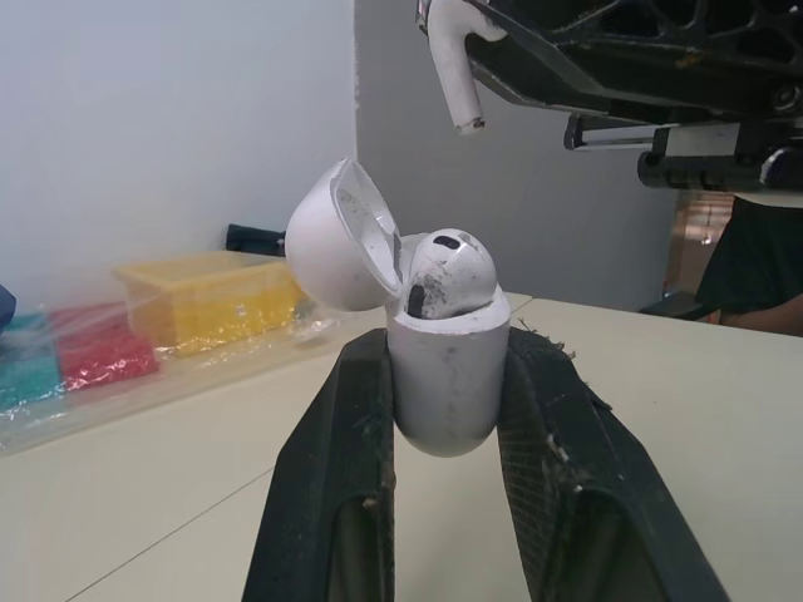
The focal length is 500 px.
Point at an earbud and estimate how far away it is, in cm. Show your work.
Pixel: (453, 270)
Edge pixels: (410, 274), (496, 274)
Apparent size = 496 - 410 = 86 px
Real size ≈ 1.4 cm
Depth = focal length * real size / apparent size = 500 * 1.4 / 86 = 8.1 cm
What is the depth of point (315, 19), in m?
0.81
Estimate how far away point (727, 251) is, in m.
0.88
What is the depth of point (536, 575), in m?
0.07
